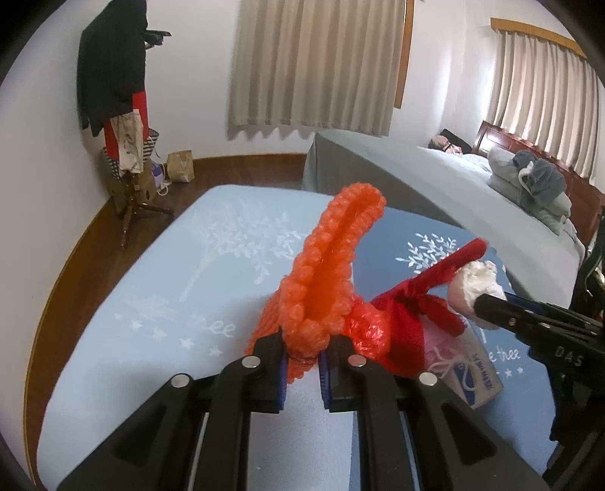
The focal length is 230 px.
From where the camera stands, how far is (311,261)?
0.088 metres

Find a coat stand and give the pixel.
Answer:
(114, 76)

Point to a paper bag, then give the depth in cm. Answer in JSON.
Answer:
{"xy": [180, 166], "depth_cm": 158.6}

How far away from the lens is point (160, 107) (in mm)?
1301

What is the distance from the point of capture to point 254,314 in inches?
8.37

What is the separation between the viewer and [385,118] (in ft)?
6.154

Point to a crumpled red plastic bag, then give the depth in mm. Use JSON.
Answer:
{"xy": [396, 324], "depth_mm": 174}

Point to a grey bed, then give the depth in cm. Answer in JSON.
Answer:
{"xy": [434, 181], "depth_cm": 83.0}

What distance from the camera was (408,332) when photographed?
0.545 ft

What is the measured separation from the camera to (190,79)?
4.114 ft

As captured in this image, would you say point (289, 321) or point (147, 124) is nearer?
point (289, 321)

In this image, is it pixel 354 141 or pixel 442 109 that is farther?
pixel 442 109

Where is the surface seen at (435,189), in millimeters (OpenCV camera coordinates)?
(509, -261, 756)

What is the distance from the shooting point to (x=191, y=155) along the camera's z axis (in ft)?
5.298

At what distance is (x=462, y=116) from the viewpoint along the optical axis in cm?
199.3

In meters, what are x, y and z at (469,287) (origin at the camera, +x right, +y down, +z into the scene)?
(0.132, 0.023, 0.148)

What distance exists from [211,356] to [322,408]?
99 millimetres

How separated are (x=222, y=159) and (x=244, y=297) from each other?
6.239 ft

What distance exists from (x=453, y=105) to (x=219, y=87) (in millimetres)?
2757

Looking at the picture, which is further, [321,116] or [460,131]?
[460,131]

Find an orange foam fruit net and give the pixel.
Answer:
(332,264)

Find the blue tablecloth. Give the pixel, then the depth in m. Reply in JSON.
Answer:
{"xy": [151, 301], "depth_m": 0.202}

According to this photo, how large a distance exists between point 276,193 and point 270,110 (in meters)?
1.620
